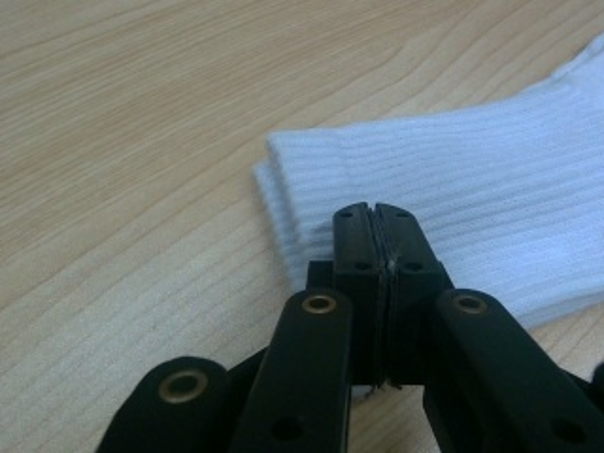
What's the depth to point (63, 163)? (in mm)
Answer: About 142 millimeters
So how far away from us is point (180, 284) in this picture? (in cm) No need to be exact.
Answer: About 12 centimeters
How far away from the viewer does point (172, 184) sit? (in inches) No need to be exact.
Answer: About 5 inches
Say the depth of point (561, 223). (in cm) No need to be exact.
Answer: About 10 centimeters
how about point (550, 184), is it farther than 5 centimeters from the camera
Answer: Yes
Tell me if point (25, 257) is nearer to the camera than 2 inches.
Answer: No
